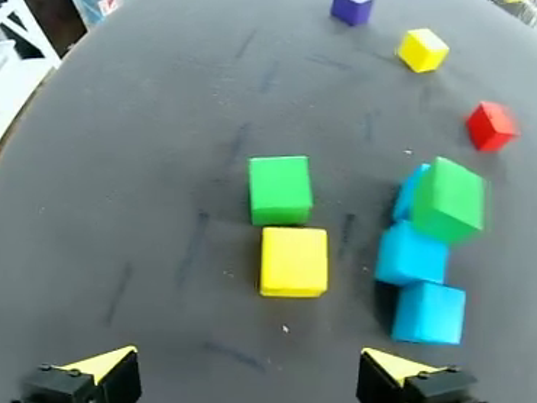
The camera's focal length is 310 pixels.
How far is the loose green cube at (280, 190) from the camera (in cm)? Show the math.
True size ≈ 3.2 cm
Endpoints: (248, 190), (311, 190)
Size in pixels = 311 − 248 = 63 px
Distance = focal length × true size / size in pixels = 310 × 3.2 / 63 = 15.7 cm
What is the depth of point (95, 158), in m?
0.20
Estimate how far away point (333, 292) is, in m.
0.17
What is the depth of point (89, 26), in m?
1.31
